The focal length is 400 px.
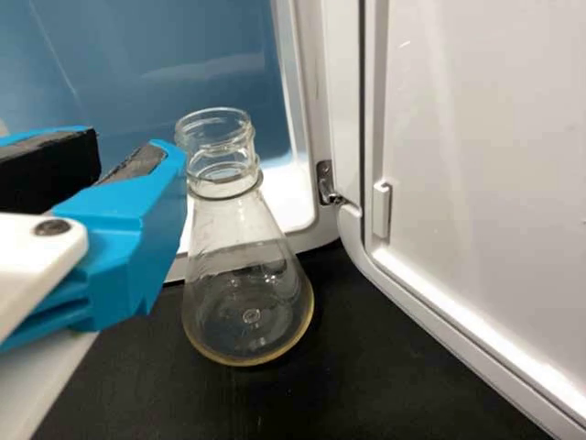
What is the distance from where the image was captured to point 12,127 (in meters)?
0.311

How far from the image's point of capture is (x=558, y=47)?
0.397 feet

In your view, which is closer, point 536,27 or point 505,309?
point 536,27

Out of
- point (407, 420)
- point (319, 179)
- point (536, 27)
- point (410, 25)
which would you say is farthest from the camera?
point (319, 179)

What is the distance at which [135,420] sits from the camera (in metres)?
0.232

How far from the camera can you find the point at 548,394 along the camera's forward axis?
175 millimetres

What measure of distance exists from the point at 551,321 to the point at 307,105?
157 millimetres

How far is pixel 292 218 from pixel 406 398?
138 mm

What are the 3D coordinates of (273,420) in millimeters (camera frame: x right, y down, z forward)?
(-11, 110, 220)

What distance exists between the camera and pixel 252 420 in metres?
0.222

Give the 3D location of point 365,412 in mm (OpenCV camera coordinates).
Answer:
(39, 105, 216)

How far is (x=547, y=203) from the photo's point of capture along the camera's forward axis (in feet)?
0.476

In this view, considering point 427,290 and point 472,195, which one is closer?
point 472,195

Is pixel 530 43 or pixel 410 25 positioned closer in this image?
pixel 530 43

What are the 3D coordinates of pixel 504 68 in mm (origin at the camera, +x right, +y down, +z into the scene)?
(72, -51, 137)

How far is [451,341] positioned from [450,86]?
5.41 inches

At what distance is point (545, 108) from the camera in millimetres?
131

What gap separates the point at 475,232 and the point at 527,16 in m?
0.088

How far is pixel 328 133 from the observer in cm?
23.5

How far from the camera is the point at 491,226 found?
0.560 ft

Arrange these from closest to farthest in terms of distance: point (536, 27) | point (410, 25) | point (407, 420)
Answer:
point (536, 27) → point (410, 25) → point (407, 420)

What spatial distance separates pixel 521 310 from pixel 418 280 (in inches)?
2.25
